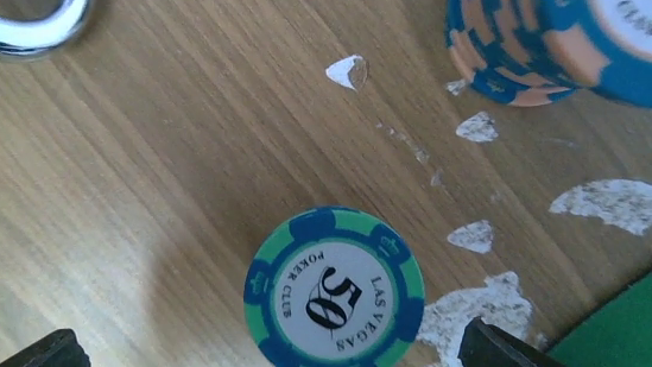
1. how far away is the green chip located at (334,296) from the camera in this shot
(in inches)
Roughly 4 inches.
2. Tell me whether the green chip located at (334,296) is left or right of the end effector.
Right.
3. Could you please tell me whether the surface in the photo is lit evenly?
No, some parts of the surface are brighter, while others are in soft shadow.
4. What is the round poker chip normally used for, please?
It is normally used to stand in for money when betting in games such as poker.
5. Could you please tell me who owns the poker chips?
Sorry, the photo can't tell me that.
